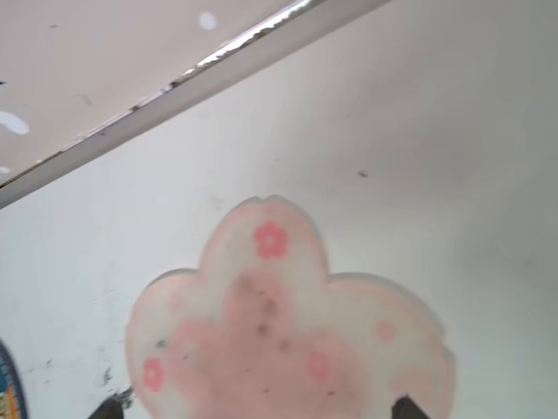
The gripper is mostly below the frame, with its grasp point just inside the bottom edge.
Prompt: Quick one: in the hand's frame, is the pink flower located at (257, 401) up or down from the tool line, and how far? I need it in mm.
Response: down by 53 millimeters

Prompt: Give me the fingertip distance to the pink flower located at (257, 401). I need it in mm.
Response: 69 millimeters

